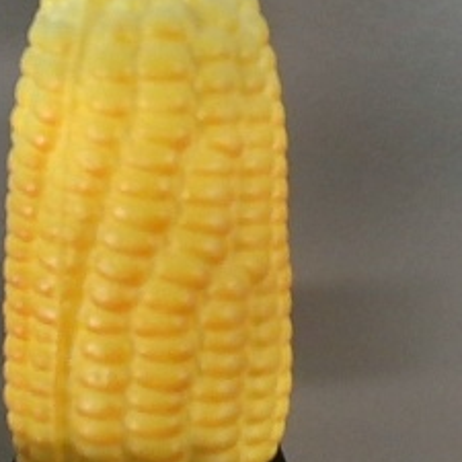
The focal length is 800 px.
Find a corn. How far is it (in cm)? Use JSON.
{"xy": [146, 306], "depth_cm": 10.8}
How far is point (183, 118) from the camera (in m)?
0.105
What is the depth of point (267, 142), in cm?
11.1
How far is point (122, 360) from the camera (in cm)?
11.0
